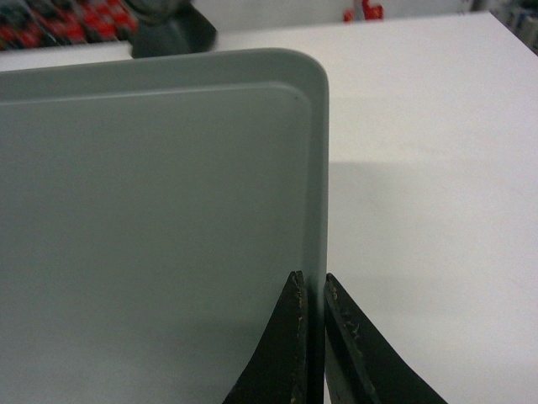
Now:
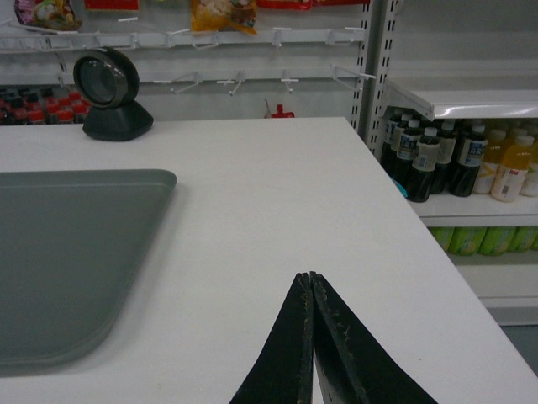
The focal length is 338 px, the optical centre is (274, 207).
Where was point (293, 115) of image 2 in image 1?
[382, 12]
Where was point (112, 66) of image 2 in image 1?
out of view
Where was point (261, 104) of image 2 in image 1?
out of view
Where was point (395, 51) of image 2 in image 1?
out of view
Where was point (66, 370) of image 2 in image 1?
out of view
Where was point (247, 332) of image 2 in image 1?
out of view
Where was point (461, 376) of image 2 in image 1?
out of view
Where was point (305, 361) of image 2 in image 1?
on the gripper
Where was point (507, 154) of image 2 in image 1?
out of view
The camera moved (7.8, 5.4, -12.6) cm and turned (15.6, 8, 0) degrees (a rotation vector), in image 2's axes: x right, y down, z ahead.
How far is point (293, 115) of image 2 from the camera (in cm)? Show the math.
Same point in image 1: (382, 12)
Lens distortion: small
Corrected for the turn = (382, 12) rotated by (-15.6, -8, 0) degrees = (323, 124)
Shift in x = 323 - 293 = 30 px
Pixels from centre = 323 - 274 = 49 px
Depth = (focal length * move right - pixels from centre * move ahead) / shift = (338 * 7.8 - 49 * (-12.6)) / 30 = (2636.4 - (-617.4)) / 30 = 3253.8 / 30 = 108.5 cm
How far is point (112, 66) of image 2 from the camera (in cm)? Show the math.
Same point in image 1: out of view, so can't triangulate
Depth ~ 50.5 cm
